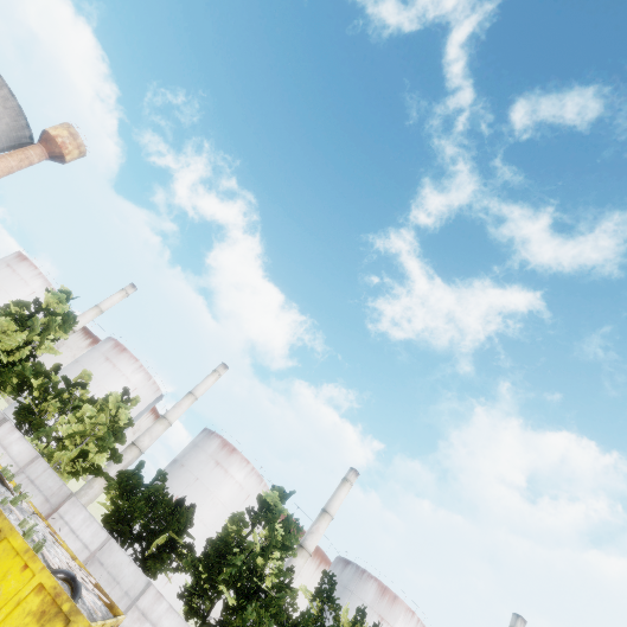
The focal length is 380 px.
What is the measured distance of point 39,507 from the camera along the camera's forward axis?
60.2 ft

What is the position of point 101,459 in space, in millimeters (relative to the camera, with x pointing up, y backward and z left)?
(-8377, -21642, 12321)

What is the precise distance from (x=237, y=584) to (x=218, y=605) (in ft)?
217

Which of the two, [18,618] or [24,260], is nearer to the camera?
[18,618]

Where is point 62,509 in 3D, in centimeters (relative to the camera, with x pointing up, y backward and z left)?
(-960, -1847, 1244)

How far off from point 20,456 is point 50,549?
8.67 meters

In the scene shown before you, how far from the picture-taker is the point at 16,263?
59596 millimetres

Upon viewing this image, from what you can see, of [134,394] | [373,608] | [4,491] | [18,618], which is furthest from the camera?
[134,394]

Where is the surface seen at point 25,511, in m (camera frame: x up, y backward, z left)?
(-7.43, -14.07, 10.90)

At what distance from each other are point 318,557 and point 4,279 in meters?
78.6

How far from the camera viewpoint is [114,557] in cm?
1788

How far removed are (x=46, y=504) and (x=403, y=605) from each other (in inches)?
1650

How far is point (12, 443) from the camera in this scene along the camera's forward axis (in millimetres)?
19615

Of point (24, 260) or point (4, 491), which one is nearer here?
point (4, 491)

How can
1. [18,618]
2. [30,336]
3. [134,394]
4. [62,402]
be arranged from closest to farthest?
[18,618] < [30,336] < [62,402] < [134,394]

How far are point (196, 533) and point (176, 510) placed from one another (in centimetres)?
2549

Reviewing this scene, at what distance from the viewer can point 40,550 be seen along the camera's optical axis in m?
12.4

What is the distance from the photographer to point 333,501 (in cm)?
4879

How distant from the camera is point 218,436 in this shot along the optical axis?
51295 millimetres

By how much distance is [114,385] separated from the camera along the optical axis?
52479mm

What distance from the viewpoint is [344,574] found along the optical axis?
47.3 m

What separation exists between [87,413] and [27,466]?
3703 mm

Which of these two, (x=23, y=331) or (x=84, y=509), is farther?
(x=23, y=331)
